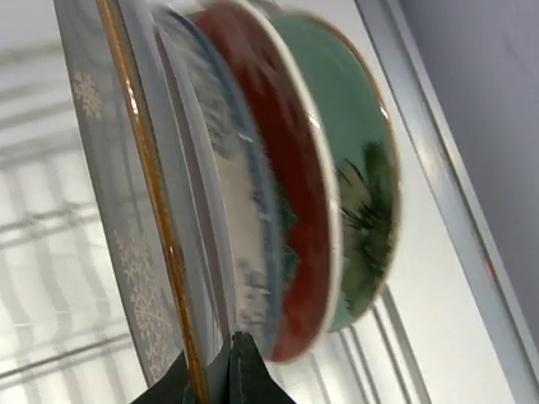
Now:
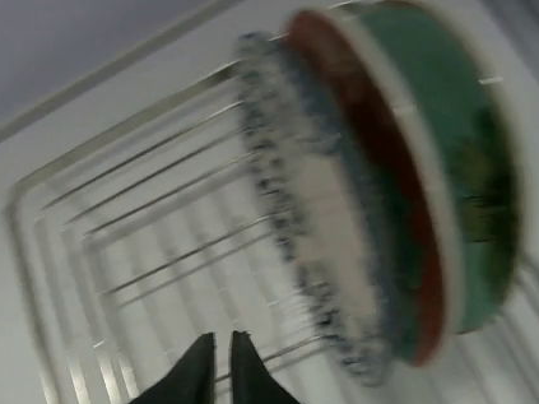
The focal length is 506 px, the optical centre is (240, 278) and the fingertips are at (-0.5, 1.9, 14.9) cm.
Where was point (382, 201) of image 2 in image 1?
[278, 209]
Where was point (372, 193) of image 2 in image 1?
[271, 199]
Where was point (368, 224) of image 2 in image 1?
[262, 229]
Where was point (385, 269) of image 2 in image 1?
[274, 273]
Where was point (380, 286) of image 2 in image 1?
[268, 288]
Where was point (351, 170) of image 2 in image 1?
[256, 173]
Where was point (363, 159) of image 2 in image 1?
[266, 164]
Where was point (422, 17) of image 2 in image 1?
[335, 41]
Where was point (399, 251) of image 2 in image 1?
[283, 258]
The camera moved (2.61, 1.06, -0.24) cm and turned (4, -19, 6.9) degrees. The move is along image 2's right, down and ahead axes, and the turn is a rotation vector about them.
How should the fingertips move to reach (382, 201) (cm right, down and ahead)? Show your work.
Match in image 1: (278, 209)
Lens distortion: small
Without the rotation = (278, 209) rotated by (-4, 19, -6.9) degrees = (449, 226)
Shift in x = 449 - 382 = 67 px
Pixels from centre = 449 - 240 = 209 px
Depth = (focal length · move right - pixels from centre · move ahead) / shift = (506 · 2.61 - 209 · (-0.24)) / 67 = (1320.66 - (-50.16)) / 67 = 1370.82 / 67 = 20.5 cm
Right of the camera = (x - centre x) · depth / focal length = (382 - 240) · 20.5 / 506 = 5.8 cm
Down from the camera = (y - centre y) · depth / focal length = (201 - 278) · 20.5 / 506 = -3.1 cm
From the fingertips = (right, down, depth) - fingertips = (5.8, -3.1, 20.5) - (-0.5, 1.9, 14.9) = (6.3, -5.0, 5.6) cm
Would the fingertips close on that exact spot? no
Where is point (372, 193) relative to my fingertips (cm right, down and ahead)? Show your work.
Match in image 1: (271, 199)
Lens distortion: small
Without the rotation = (271, 199) rotated by (-4, 19, -6.9) degrees = (439, 216)
Shift in x = 439 - 372 = 67 px
Pixels from centre = 439 - 240 = 199 px
Depth = (focal length · move right - pixels from centre · move ahead) / shift = (506 · 2.61 - 199 · (-0.24)) / 67 = (1320.66 - (-47.76)) / 67 = 1368.42 / 67 = 20.4 cm
Right of the camera = (x - centre x) · depth / focal length = (372 - 240) · 20.4 / 506 = 5.3 cm
Down from the camera = (y - centre y) · depth / focal length = (193 - 278) · 20.4 / 506 = -3.4 cm
From the fingertips = (right, down, depth) - fingertips = (5.3, -3.4, 20.4) - (-0.5, 1.9, 14.9) = (5.8, -5.3, 5.5) cm
Would the fingertips close on that exact spot? no
